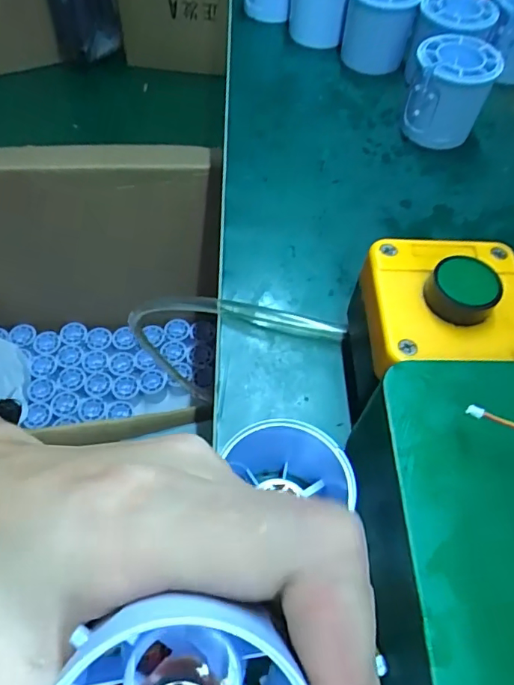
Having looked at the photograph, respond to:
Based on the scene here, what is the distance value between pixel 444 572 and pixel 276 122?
13.05 inches

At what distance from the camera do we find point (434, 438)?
0.176m

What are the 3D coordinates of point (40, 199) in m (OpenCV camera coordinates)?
(-0.356, -0.234, 0.827)

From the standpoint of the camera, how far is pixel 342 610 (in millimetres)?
87

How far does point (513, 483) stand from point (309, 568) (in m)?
0.111

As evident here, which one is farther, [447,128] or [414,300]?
[447,128]

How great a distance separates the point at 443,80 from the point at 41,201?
0.687 m

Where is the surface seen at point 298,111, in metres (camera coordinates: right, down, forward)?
(0.032, -0.176, 0.393)

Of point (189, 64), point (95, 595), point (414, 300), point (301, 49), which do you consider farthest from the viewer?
point (189, 64)

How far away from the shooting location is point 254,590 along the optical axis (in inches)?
3.61

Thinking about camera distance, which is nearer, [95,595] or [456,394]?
[95,595]

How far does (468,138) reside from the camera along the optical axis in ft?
1.232

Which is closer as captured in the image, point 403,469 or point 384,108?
point 403,469

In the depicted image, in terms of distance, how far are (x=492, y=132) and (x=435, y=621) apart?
1.170ft

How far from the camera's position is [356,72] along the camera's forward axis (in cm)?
42.7

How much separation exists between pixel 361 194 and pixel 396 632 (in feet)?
0.855

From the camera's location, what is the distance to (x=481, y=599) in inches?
5.82

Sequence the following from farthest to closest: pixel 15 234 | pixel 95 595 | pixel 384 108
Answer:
pixel 15 234, pixel 384 108, pixel 95 595

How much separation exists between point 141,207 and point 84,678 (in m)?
0.816

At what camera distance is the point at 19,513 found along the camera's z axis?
0.110 metres

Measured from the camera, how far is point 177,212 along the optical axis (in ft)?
2.838

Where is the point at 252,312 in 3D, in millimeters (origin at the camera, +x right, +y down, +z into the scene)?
(-3, -16, 281)

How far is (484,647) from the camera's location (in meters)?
0.141
